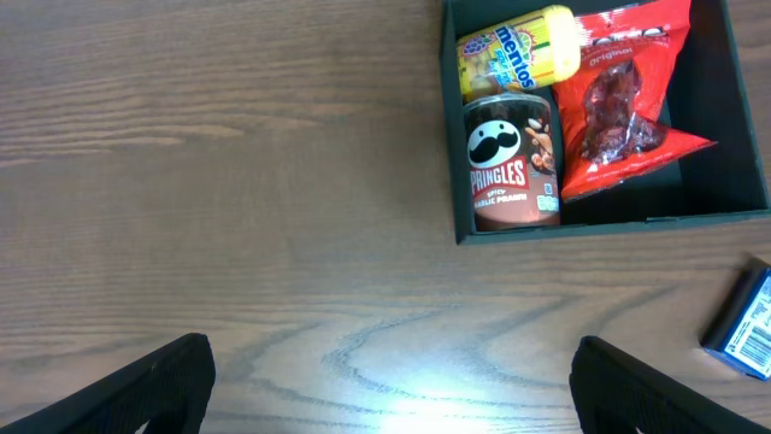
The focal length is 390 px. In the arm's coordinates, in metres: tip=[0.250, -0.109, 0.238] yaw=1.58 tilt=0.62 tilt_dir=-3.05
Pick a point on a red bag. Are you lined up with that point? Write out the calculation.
Red bag: pixel (619, 145)
Going straight down, the gripper lands at: (404, 301)
Gap right in the picture ≈ 0.165 m
Gap up in the picture ≈ 0.120 m
Picture right, in the arm's axes = (cos(yaw), sin(yaw)) = (cos(1.58), sin(1.58)) = (-0.009, 1.000)
Picture up, in the arm's axes = (-sin(yaw), cos(yaw)) = (-1.000, -0.009)
Move = gap right · picture right + gap up · picture up = 0.165 · (-0.009, 1.000) + 0.120 · (-1.000, -0.009) = (-0.121, 0.164) m
Target = tip + move = (0.250, -0.109) + (-0.121, 0.164) = (0.129, 0.055) m
Distance to move = √((-0.121)² + 0.164²) = 0.204 m
Lined up (within 0.02 m)? 0.204 ≥ 0.02, so no
